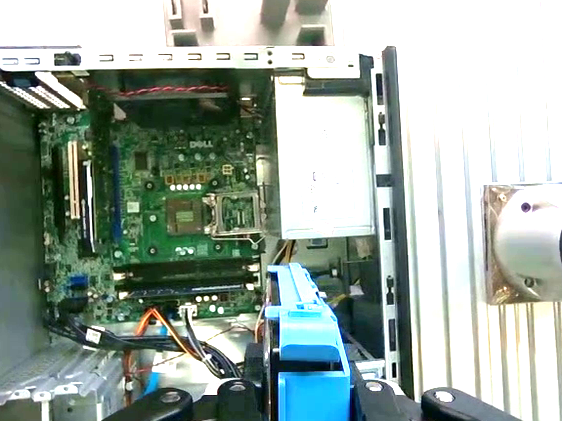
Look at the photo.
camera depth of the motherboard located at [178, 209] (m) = 0.446
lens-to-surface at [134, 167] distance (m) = 0.443
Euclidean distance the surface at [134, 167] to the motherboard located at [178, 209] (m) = 0.070
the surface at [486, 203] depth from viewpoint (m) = 0.510
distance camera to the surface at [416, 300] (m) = 0.503
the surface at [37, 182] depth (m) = 0.424
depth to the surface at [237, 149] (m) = 0.458
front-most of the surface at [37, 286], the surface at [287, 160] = surface at [287, 160]
